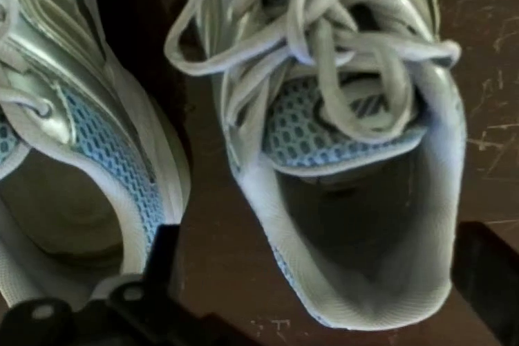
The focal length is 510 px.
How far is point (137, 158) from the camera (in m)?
0.192
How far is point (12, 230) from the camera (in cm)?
22.5
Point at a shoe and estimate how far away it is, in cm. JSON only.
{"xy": [309, 8], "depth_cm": 12.5}
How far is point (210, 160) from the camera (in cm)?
27.2
